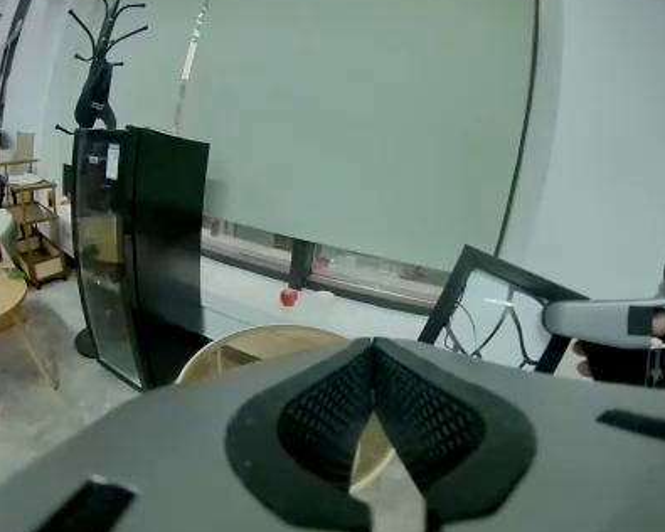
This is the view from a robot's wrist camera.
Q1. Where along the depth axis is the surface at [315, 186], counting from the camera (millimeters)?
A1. About 1098 mm

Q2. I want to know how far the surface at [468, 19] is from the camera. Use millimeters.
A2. About 674 mm

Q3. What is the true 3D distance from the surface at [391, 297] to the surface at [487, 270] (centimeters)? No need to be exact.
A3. About 113 cm

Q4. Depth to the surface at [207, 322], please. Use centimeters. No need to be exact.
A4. About 129 cm

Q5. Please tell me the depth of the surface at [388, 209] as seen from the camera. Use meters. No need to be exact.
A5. About 1.05 m

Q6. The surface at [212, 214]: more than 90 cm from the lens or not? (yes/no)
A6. Yes

